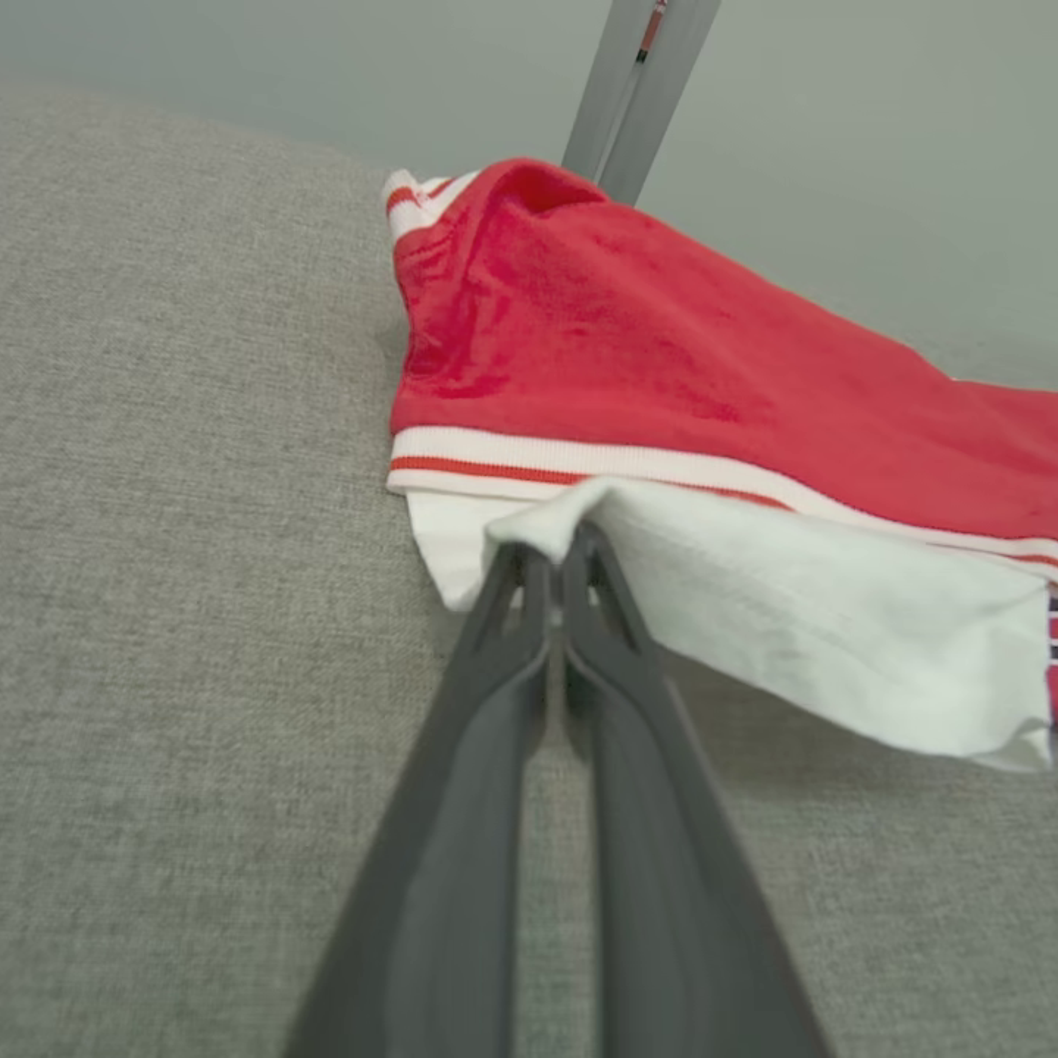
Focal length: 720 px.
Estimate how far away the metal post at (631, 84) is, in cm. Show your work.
True span: about 7.8 cm
Endpoints: (591, 68), (678, 104)
Span in the image = sqrt((678 - 591)^2 + (104 - 68)^2) = 94 px
Depth = focal length * true span / span in the image = 720 * 7.8 / 94 = 59.7 cm
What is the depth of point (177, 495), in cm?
15.3
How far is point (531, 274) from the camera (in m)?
0.189
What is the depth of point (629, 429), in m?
0.183
